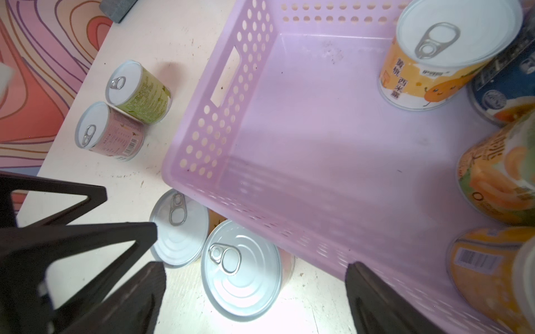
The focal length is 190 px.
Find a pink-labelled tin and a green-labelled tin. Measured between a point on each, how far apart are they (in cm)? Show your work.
Pink-labelled tin: pixel (108, 134), depth ≈ 28.7 cm
Green-labelled tin: pixel (136, 92), depth ≈ 28.2 cm
Offset across the image ≈ 7.4 cm
Depth offset = 28.7 - 28.2 = 0.5 cm
Straight-line distance = sqrt(offset across the image^2 + depth offset^2) = sqrt(7.4^2 + 0.5^2) = 7.4 cm
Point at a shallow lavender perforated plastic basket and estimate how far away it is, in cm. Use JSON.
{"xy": [329, 169], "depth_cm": 21.4}
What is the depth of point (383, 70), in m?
0.203
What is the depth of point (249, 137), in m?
0.260
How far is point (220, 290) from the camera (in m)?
0.161
